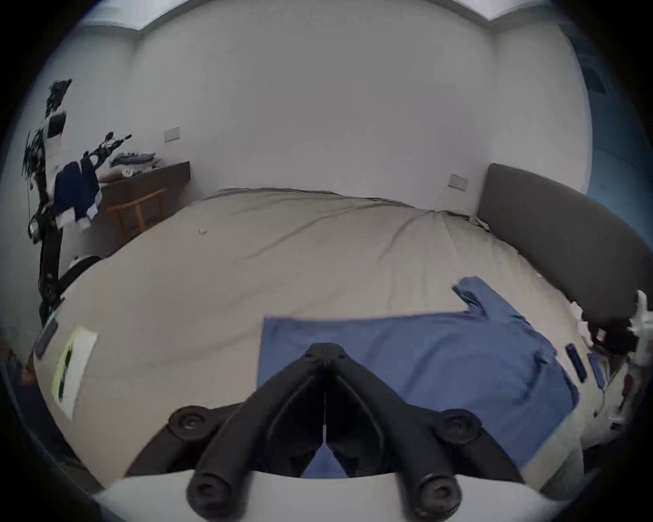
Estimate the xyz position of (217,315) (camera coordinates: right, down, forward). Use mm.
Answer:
(-204, 100, 314)

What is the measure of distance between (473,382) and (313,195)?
1.148 meters

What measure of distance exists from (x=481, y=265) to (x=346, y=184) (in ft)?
3.076

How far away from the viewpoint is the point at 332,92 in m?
0.884

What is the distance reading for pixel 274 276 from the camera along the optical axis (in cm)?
43.2

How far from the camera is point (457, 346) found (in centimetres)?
28.6

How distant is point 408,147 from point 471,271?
93.1cm

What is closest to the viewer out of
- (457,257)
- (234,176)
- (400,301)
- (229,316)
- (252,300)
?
(229,316)

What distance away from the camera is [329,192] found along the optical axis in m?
1.231

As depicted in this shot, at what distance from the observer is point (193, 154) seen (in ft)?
3.487

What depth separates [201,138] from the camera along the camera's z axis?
100.9cm

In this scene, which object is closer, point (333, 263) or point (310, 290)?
point (310, 290)

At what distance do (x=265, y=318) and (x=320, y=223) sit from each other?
48.7 cm

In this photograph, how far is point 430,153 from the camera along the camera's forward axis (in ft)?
3.448

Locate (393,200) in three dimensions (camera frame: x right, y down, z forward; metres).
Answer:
(0.459, -0.422, 1.241)

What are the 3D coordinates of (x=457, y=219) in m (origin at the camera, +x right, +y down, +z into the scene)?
(0.910, -0.297, 1.133)

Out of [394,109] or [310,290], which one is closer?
[310,290]

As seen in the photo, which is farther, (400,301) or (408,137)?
(408,137)

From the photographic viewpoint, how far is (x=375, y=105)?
0.915m

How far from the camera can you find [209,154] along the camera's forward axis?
1081 mm

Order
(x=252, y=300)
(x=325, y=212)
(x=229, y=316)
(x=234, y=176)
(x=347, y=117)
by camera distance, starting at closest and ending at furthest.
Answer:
1. (x=229, y=316)
2. (x=252, y=300)
3. (x=325, y=212)
4. (x=347, y=117)
5. (x=234, y=176)

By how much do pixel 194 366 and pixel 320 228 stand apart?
1.899ft

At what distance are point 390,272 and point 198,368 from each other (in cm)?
46.9
